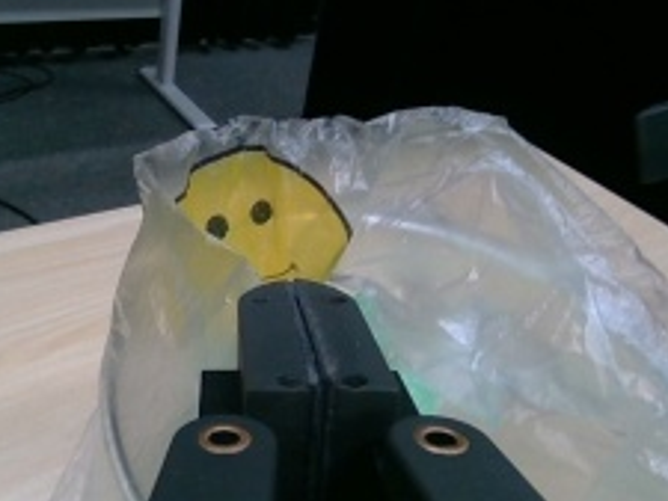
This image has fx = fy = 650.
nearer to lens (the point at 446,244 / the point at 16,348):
The point at 446,244
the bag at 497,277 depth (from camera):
20.7 cm
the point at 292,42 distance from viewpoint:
293.6 cm
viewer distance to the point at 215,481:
6.2 cm
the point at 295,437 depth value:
8.0 cm
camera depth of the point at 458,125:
22.0 cm
